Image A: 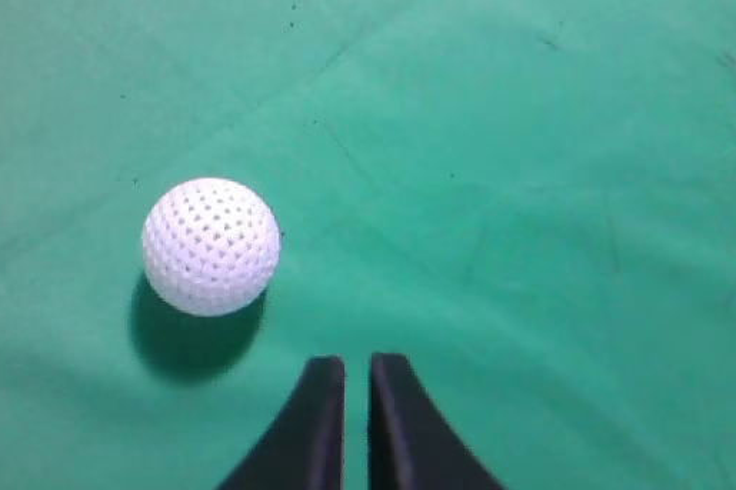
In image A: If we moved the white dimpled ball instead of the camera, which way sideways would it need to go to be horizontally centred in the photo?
Right.

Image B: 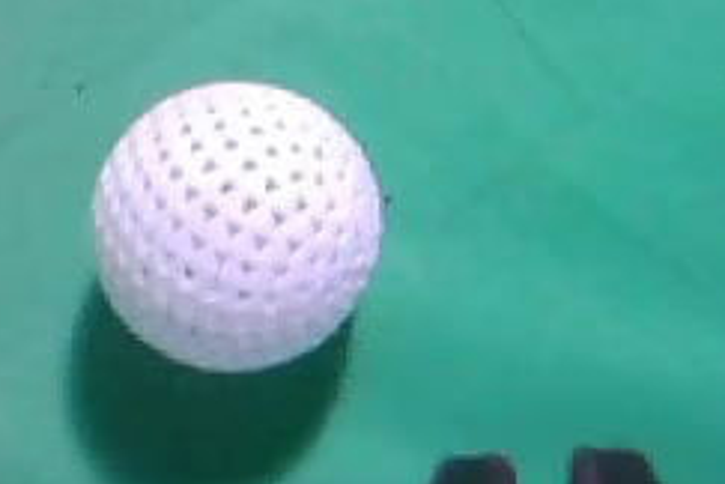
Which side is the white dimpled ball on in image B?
Left.

